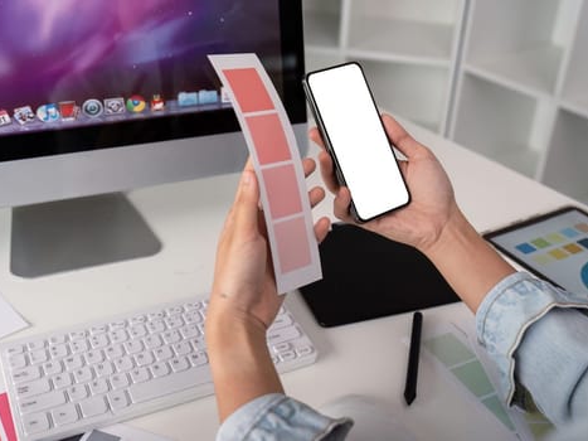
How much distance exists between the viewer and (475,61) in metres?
1.83

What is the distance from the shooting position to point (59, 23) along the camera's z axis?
68 centimetres

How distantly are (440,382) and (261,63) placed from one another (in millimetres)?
376

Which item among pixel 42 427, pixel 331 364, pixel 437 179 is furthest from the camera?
pixel 437 179

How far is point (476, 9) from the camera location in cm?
173

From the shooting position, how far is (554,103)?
167 cm

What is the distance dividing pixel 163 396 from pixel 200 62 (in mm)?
377

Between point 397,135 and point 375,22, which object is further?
point 375,22

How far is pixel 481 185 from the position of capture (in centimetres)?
104

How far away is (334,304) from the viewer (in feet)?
2.42

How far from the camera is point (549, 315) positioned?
2.09 feet

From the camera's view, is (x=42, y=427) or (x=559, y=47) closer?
(x=42, y=427)

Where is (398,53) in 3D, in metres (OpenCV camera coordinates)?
(0.28, -0.45, 1.82)

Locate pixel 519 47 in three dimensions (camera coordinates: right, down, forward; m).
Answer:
(0.63, -0.49, 1.90)

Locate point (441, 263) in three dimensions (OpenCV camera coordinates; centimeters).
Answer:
(16, 5, 74)

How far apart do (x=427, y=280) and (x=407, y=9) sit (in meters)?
1.45

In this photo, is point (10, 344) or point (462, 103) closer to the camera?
point (10, 344)

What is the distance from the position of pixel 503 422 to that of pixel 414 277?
0.22 m

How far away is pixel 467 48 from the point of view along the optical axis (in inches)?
70.7

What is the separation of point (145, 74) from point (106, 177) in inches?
4.9

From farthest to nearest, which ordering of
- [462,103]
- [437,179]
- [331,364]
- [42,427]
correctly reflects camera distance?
1. [462,103]
2. [437,179]
3. [331,364]
4. [42,427]

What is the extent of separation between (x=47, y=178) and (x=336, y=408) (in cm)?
40

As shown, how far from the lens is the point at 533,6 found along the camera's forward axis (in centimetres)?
186
